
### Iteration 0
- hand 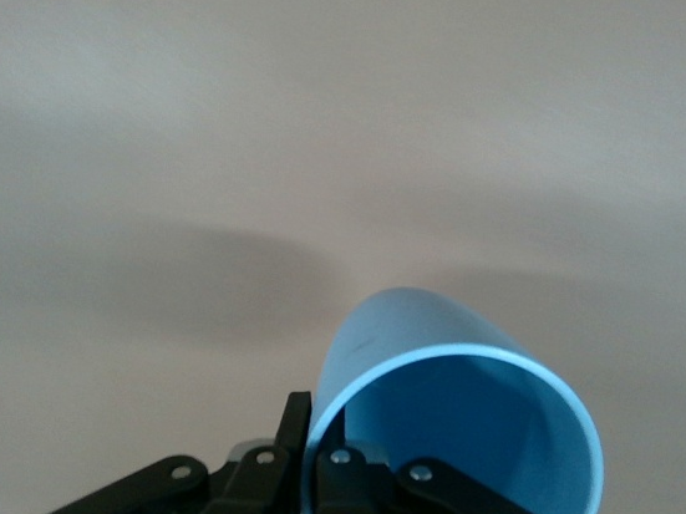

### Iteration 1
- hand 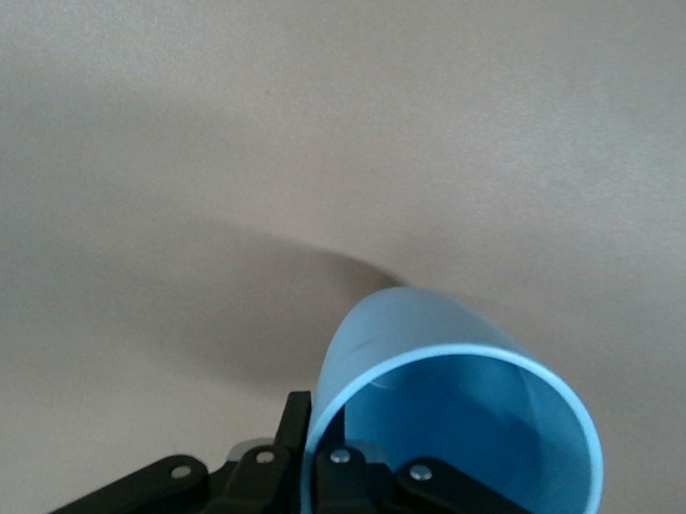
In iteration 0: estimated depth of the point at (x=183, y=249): 29.4 cm.
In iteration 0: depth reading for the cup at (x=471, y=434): 18.1 cm.
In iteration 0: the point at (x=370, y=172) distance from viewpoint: 28.6 cm.
